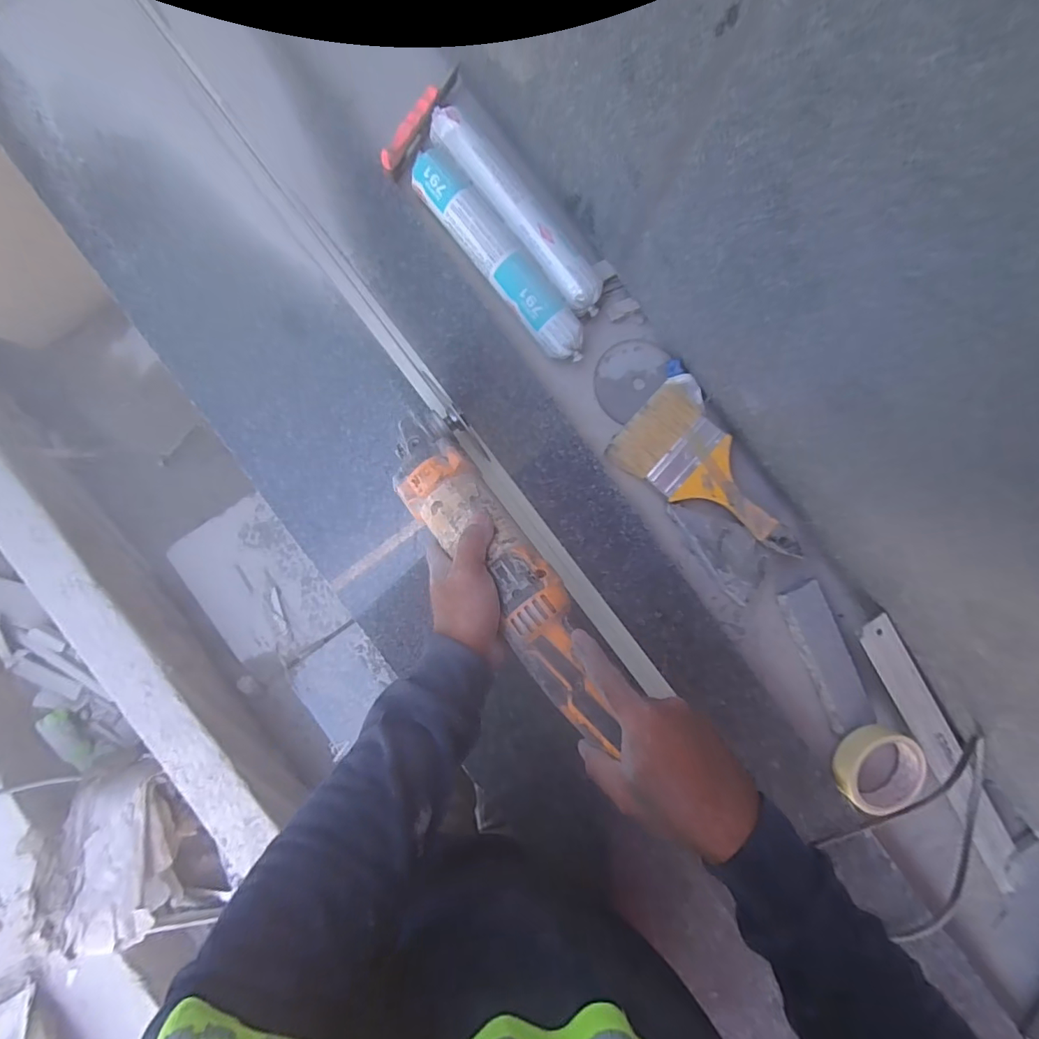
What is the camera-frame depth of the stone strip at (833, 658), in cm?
54.5
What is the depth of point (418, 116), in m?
0.55
